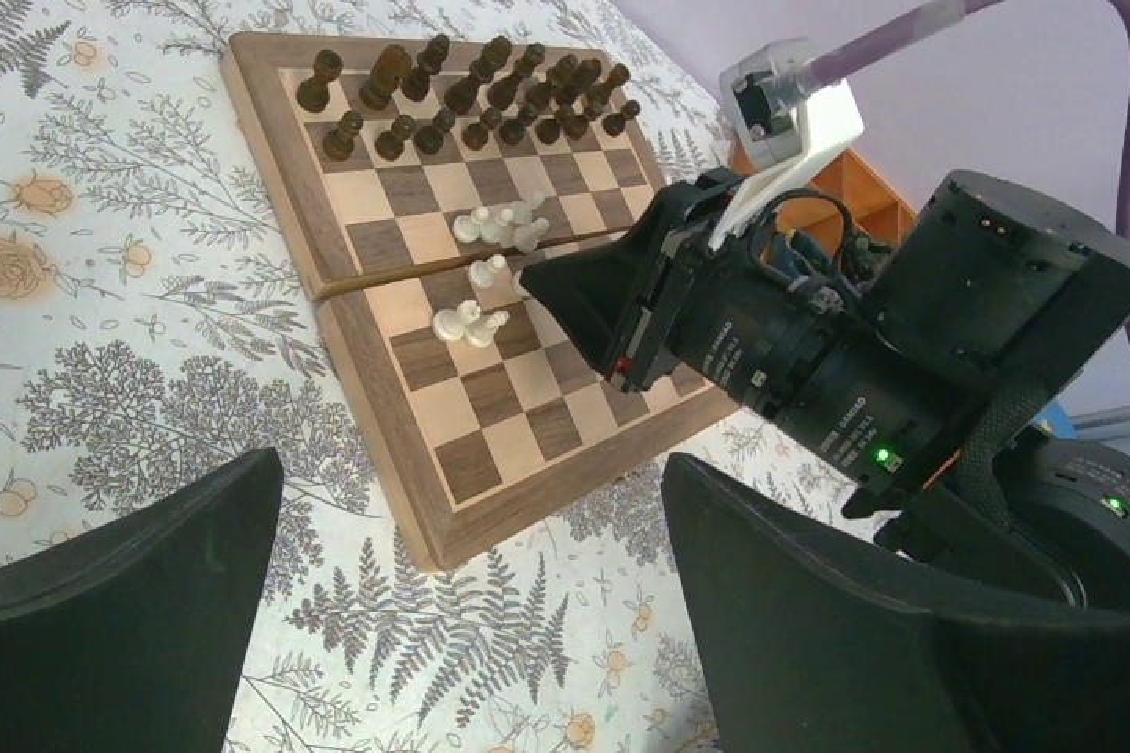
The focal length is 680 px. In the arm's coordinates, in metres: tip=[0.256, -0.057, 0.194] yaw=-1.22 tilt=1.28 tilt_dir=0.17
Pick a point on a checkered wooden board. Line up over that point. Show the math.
Checkered wooden board: pixel (368, 210)
Going straight down, the gripper lands at: (267, 554)
Offset right in the image ≈ 0.026 m
Offset up in the image ≈ 0.175 m
Image right, in the arm's axes = (cos(yaw), sin(yaw)) = (cos(-1.22), sin(-1.22)) = (0.344, -0.939)
Image up, in the arm's axes = (-sin(yaw), cos(yaw)) = (0.939, 0.344)
Move = offset right × image right + offset up × image up = 0.026 × (0.344, -0.939) + 0.175 × (0.939, 0.344) = (0.173, 0.036) m
Target = tip + move = (0.256, -0.057) + (0.173, 0.036) = (0.429, -0.021) m
Distance to move = √(0.173² + 0.036²) = 0.177 m
Already lined up (within 0.02 m)? 0.177 ≥ 0.02, so no
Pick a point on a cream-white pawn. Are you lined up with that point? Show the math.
Cream-white pawn: pixel (451, 320)
Going straight down, the gripper lands at: (267, 554)
Offset right in the image ≈ 0.074 m
Offset up in the image ≈ 0.122 m
Image right, in the arm's axes = (cos(yaw), sin(yaw)) = (cos(-1.22), sin(-1.22)) = (0.344, -0.939)
Image up, in the arm's axes = (-sin(yaw), cos(yaw)) = (0.939, 0.344)
Move = offset right × image right + offset up × image up = 0.074 × (0.344, -0.939) + 0.122 × (0.939, 0.344) = (0.140, -0.028) m
Target = tip + move = (0.256, -0.057) + (0.140, -0.028) = (0.396, -0.085) m
Distance to move = √(0.140² + (-0.028)²) = 0.143 m
Lined up (within 0.02 m)? 0.143 ≥ 0.02, so no
